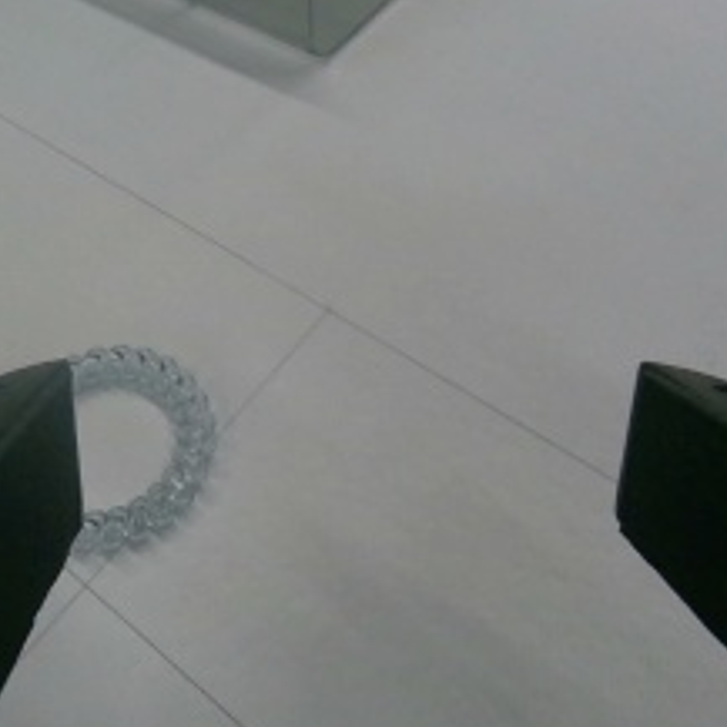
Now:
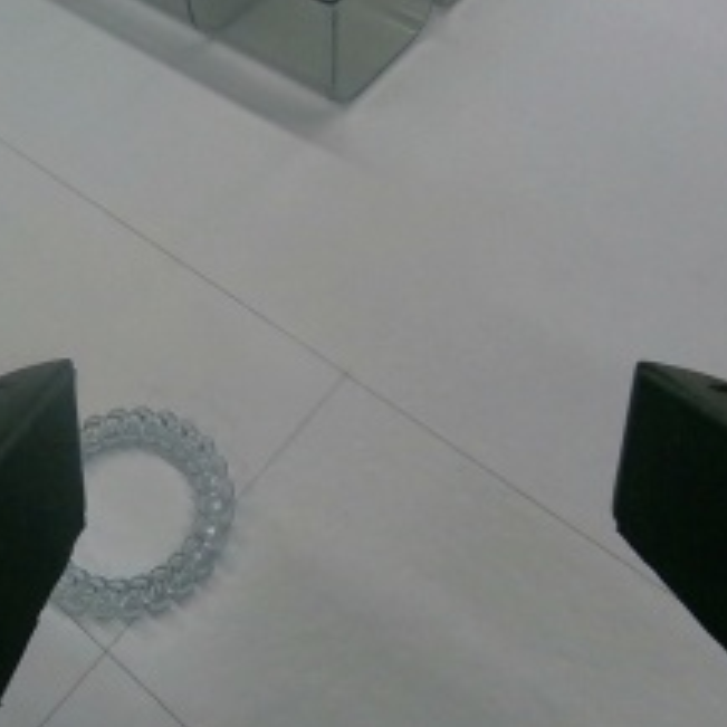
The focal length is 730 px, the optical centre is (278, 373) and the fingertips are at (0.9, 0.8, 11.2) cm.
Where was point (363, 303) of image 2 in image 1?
[345, 242]
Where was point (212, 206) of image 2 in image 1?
[194, 158]
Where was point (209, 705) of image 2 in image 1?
[190, 635]
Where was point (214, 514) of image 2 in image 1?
[195, 447]
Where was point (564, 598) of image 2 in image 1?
[556, 519]
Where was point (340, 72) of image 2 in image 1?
[317, 28]
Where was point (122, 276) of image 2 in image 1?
[106, 228]
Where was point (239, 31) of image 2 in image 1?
out of view
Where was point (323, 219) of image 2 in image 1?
[304, 166]
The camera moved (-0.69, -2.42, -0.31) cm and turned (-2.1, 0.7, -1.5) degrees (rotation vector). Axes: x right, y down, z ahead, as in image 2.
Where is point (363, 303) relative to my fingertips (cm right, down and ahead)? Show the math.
Same point in image 1: (345, 242)
Lens distortion: small
Without the rotation = (345, 242) rotated by (2.1, -0.7, 1.5) degrees = (340, 216)
Disparity in y = 216 - 303 = -87 px
Pixels from centre = 216 - 373 = -157 px
Depth = (focal length * move down - pixels from centre * move ahead) / disparity = (730 * (-2.42) - (-157) * (-0.31)) / (-87) = (-1766.6 - 48.67) / (-87) = -1815.27 / (-87) = 20.9 cm
Right of the camera = (x - centre x) * depth / focal length = (363 - 278) * 20.9 / 730 = 2.4 cm
Down from the camera = (y - centre y) * depth / focal length = (303 - 373) * 20.9 / 730 = -2.0 cm
Offset = (right, down, depth) - fingertips = (2.4, -2.0, 20.9) - (0.9, 0.8, 11.2) = (1.5, -2.8, 9.7) cm
Is that point where the fingertips would close? no
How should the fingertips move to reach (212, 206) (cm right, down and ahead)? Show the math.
Same point in image 1: (194, 158)
Lens distortion: small
Without the rotation = (194, 158) rotated by (2.1, -0.7, 1.5) degrees = (190, 126)
Disparity in y = 126 - 206 = -80 px
Pixels from centre = 126 - 373 = -247 px
Depth = (focal length * move down - pixels from centre * move ahead) / disparity = (730 * (-2.42) - (-247) * (-0.31)) / (-80) = (-1766.6 - 76.57) / (-80) = -1843.17 / (-80) = 23.0 cm
Right of the camera = (x - centre x) * depth / focal length = (212 - 278) * 23.0 / 730 = -2.1 cm
Down from the camera = (y - centre y) * depth / focal length = (206 - 373) * 23.0 / 730 = -5.3 cm
Offset = (right, down, depth) - fingertips = (-2.1, -5.3, 23.0) - (0.9, 0.8, 11.2) = (-3.0, -6.1, 11.8) cm
Is that point where the fingertips would close? no
